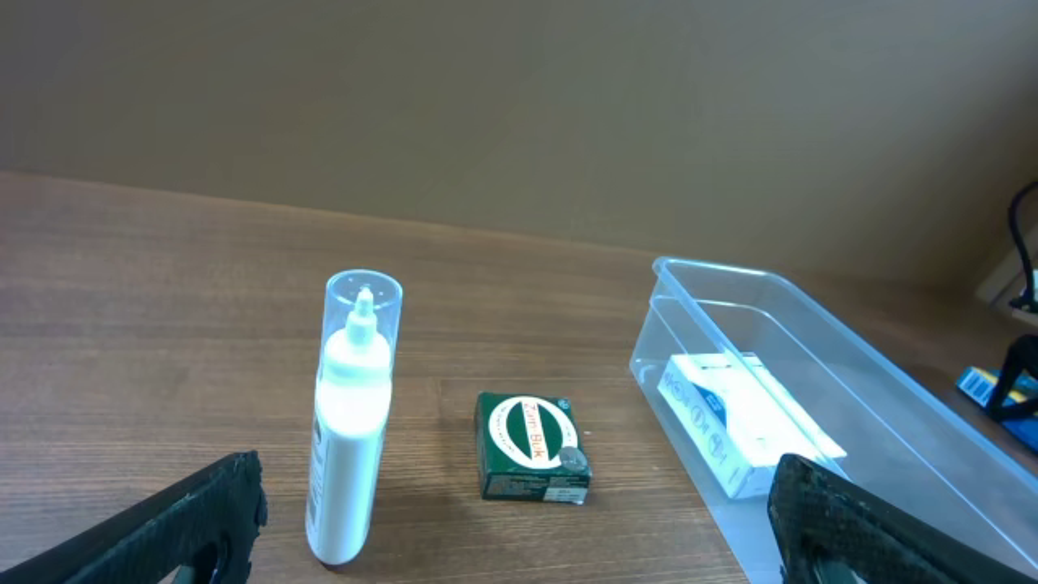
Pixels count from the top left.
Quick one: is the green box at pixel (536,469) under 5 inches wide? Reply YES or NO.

YES

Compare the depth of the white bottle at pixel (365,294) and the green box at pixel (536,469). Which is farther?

the green box

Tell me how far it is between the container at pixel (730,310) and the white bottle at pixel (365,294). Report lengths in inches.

~13.5 inches

